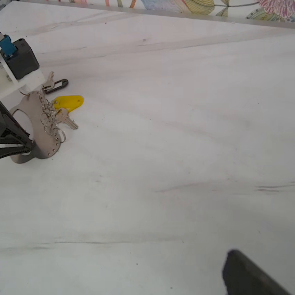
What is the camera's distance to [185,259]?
24.2cm

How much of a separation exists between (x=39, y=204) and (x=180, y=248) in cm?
17.4

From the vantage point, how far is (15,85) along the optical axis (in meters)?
0.229

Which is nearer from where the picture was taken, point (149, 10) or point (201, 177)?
point (201, 177)

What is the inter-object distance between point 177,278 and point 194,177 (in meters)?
0.099

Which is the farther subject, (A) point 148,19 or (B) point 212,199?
(A) point 148,19

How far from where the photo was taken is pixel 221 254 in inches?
9.53

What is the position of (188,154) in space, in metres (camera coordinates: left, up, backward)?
(-0.047, -0.006, -0.300)

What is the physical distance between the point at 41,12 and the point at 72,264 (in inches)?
22.98

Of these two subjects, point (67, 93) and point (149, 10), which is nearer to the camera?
point (67, 93)

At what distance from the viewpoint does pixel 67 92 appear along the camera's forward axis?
38.5 cm

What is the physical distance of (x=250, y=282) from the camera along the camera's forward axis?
0.088 metres

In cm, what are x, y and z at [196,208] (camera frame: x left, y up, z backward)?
(-4.8, -5.9, -26.5)

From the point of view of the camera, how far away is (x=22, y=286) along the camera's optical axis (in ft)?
0.782

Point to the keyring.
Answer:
[35,127]

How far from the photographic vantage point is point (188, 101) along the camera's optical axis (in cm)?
34.3

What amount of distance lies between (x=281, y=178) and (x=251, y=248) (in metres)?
0.079

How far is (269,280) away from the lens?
3.32 inches
